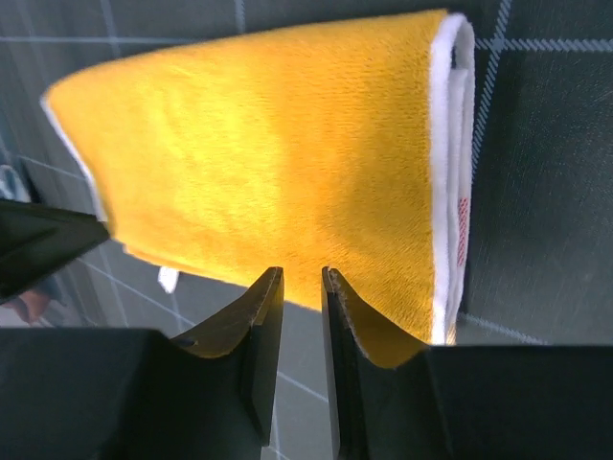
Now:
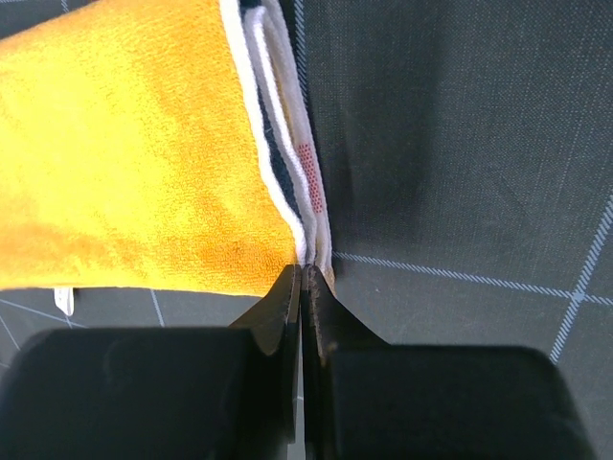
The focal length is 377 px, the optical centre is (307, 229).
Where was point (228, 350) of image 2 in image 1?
on the gripper
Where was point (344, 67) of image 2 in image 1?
[521, 149]
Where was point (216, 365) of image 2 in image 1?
on the gripper
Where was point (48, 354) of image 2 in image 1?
on the gripper
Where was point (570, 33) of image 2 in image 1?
out of view
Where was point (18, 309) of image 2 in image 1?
[138, 294]
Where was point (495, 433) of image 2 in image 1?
on the gripper
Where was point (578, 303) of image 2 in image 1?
out of view
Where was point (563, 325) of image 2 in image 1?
out of view
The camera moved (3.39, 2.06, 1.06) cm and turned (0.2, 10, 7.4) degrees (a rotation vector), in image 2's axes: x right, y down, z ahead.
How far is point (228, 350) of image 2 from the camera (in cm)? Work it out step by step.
In image 1: it moves with the camera, so can't triangulate
Depth by eye ≈ 3.5 cm
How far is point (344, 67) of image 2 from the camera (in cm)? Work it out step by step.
In image 1: (521, 149)
Lens distortion: small
Corrected for the turn = (521, 149) rotated by (-0.2, -10, -7.4) degrees = (430, 135)
Parallax in x = 430 − 344 = 86 px
Pixels from centre = 430 − 307 = 123 px
Depth = (focal length × move right − pixels from centre × move ahead) / parallax = (377 × 3.39 − 123 × 1.06) / 86 = (1278.03 − 130.38) / 86 = 1147.65 / 86 = 13.3 cm
